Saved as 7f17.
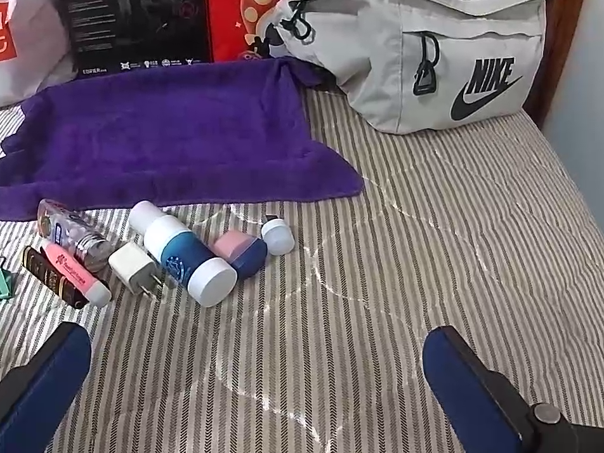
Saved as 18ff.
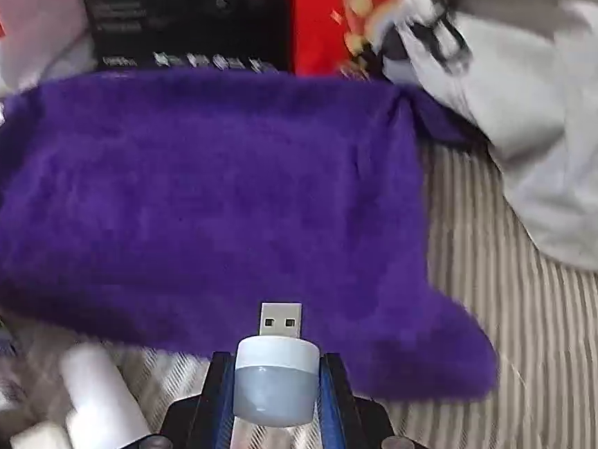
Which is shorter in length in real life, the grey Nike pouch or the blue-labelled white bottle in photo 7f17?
blue-labelled white bottle

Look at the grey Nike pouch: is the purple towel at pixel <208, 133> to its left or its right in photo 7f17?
left

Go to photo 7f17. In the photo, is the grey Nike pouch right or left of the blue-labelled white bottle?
right

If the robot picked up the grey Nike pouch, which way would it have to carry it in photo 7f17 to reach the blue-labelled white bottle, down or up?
down

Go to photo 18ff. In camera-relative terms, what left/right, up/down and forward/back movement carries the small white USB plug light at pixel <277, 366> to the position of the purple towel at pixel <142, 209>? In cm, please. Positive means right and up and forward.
-8.7, 5.9, 15.6

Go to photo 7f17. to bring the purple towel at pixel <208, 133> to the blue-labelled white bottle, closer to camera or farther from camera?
closer

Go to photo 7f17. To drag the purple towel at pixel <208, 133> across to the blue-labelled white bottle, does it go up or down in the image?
down

